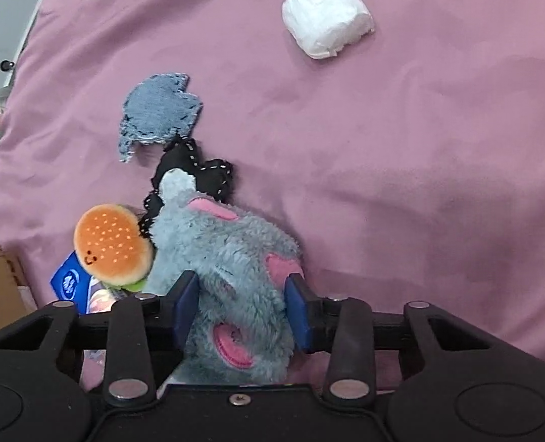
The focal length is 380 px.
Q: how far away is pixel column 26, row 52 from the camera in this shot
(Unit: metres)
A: 0.310 metres
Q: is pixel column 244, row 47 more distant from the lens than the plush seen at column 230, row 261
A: Yes
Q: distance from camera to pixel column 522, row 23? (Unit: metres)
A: 0.139 metres
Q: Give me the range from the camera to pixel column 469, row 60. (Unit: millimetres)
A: 151 millimetres
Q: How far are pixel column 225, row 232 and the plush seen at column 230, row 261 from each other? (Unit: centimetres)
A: 1.2 centimetres
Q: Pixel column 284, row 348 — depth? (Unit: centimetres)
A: 13.6 centimetres
